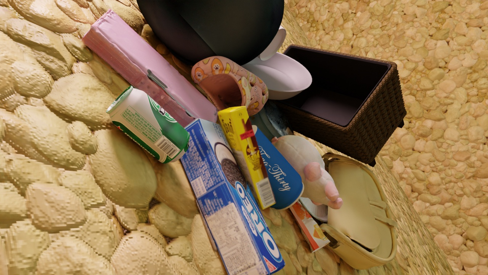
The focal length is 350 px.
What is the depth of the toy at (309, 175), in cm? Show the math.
Edge pixels: (291, 135), (331, 208)
Real span across the line of sight ≈ 16.2 cm
Span in the image = √((331 - 291)² + (208 - 135)²) = 83 px
Distance = focal length × real span / span in the image = 350 × 16.2 / 83 = 68.3 cm
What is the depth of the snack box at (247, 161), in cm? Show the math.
Edge pixels: (230, 107), (264, 208)
Real span across the line of sight ≈ 15.6 cm
Span in the image = √((264 - 230)² + (208 - 107)²) = 107 px
Distance = focal length × real span / span in the image = 350 × 15.6 / 107 = 51.0 cm
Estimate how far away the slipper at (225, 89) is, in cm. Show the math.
Edge pixels: (193, 65), (262, 108)
Real span across the line of sight ≈ 14.7 cm
Span in the image = √((262 - 193)² + (108 - 65)²) = 81 px
Distance = focal length × real span / span in the image = 350 × 14.7 / 81 = 63.5 cm
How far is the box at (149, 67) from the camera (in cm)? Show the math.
Edge pixels: (101, 17), (213, 122)
Real span across the line of sight ≈ 23.6 cm
Span in the image = √((213 - 101)² + (122 - 17)²) = 154 px
Distance = focal length × real span / span in the image = 350 × 23.6 / 154 = 53.6 cm
